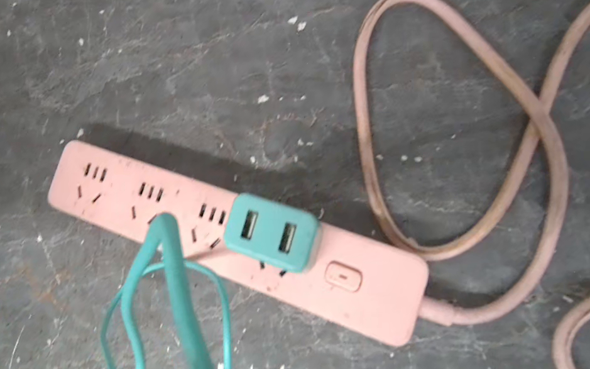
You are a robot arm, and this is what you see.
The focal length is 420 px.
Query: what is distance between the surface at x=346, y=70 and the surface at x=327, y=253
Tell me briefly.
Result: About 0.113 meters, straight-line.
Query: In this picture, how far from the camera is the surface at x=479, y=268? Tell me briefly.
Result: Maybe 0.250 meters.
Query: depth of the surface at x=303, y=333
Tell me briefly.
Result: Roughly 0.252 meters from the viewpoint.
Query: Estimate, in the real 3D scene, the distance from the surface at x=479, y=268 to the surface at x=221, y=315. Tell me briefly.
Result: Straight line: 0.148 meters.
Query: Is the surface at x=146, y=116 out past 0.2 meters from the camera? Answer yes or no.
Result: Yes.
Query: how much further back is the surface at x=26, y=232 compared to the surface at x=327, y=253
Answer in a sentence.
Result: The surface at x=26, y=232 is farther by 0.052 meters.
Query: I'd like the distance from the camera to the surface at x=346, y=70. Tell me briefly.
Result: 0.279 meters.
